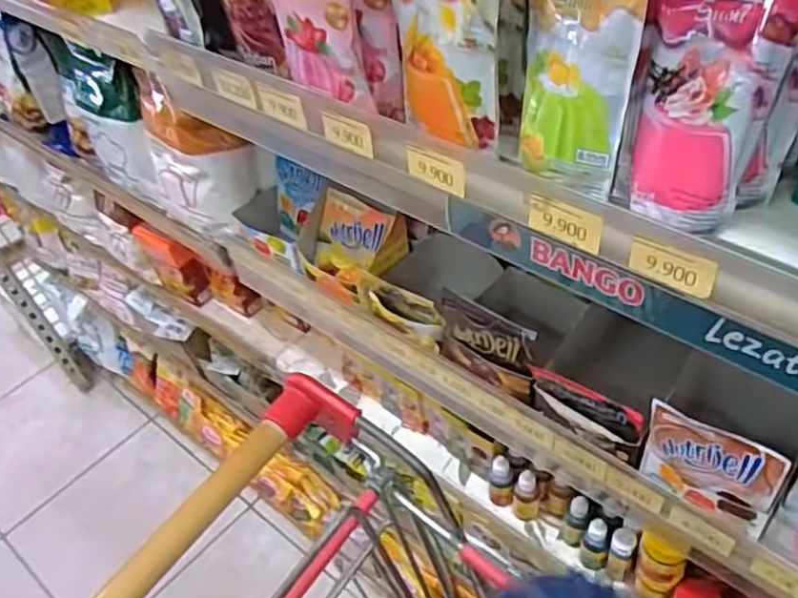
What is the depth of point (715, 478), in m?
0.509
